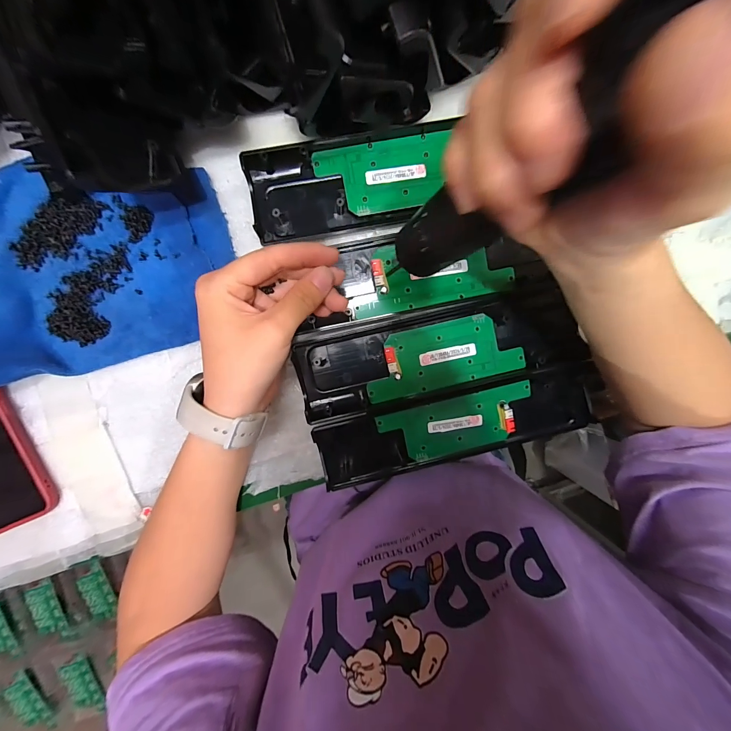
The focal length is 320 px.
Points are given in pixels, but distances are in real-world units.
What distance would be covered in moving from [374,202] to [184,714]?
0.38 m

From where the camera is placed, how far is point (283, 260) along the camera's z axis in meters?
0.21

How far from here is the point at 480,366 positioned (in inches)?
10.98

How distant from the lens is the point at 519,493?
0.28 m

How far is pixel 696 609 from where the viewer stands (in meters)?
0.18

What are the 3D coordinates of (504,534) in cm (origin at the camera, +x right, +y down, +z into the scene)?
(10.1, 12.2, 23.4)

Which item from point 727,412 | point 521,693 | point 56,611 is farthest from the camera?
point 56,611

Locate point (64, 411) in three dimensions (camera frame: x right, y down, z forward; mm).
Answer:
(-254, 39, 273)

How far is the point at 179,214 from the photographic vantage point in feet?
0.86

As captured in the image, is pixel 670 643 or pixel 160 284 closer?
pixel 670 643

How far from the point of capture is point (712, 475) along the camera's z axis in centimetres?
20.7

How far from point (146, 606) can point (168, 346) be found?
0.650 feet

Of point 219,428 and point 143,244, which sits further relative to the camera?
point 143,244

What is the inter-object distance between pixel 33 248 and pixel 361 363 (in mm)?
278

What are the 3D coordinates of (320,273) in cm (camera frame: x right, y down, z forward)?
(-3.0, -6.1, 21.4)

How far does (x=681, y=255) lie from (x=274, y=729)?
48.0 centimetres

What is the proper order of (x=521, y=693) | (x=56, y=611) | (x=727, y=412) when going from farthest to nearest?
(x=56, y=611) > (x=727, y=412) > (x=521, y=693)

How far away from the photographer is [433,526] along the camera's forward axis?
0.26 m

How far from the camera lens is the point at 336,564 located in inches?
10.09

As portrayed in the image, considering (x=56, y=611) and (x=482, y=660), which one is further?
(x=56, y=611)

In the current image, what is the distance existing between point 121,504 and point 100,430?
0.07m

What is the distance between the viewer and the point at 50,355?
26.2 cm

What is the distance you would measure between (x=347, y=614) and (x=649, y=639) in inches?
6.68
